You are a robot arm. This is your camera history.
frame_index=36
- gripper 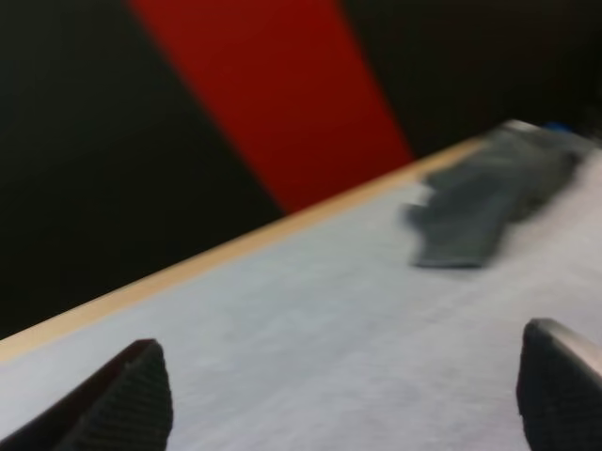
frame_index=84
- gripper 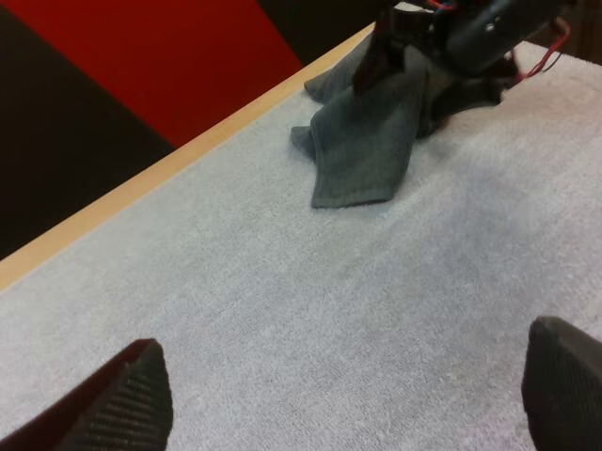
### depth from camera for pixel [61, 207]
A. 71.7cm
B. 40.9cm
A

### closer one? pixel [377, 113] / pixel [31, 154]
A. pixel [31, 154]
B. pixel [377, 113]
B

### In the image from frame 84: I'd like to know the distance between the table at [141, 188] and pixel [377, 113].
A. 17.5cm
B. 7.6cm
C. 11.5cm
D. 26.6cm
D

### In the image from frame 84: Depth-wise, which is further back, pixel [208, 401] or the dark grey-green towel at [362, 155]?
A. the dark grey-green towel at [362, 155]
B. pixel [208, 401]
A

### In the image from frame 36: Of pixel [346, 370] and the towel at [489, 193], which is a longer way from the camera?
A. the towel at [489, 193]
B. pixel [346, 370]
A

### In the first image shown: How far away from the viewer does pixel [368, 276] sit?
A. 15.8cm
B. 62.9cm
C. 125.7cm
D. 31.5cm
B

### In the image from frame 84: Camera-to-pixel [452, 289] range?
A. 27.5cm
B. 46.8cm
B

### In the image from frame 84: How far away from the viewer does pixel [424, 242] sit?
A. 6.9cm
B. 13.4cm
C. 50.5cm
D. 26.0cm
C

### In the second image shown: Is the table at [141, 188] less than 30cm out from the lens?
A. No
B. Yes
A

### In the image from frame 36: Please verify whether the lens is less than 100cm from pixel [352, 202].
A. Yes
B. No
A

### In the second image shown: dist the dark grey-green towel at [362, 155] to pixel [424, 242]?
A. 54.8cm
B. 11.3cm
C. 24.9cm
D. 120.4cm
B

